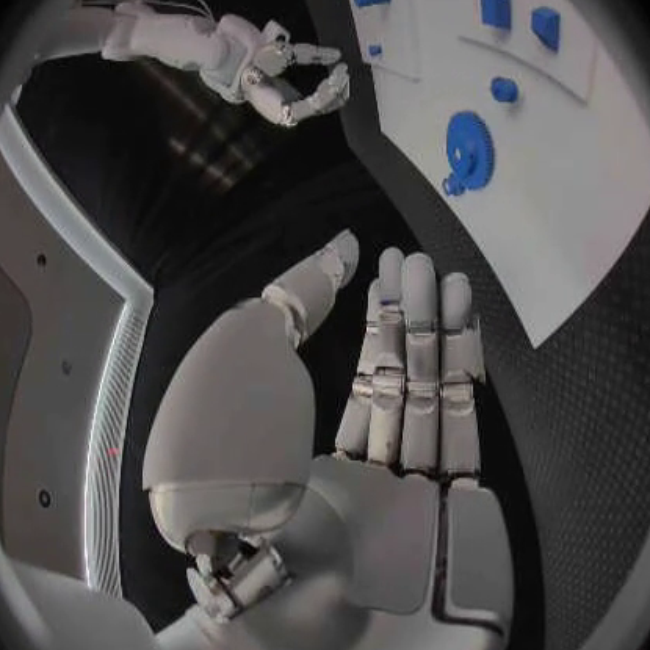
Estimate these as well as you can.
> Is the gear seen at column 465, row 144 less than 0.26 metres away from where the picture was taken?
Yes.
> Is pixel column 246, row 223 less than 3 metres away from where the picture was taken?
Yes.
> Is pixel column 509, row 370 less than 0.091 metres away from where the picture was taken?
No.
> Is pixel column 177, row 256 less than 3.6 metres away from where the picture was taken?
Yes.
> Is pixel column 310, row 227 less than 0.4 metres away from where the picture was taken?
No.
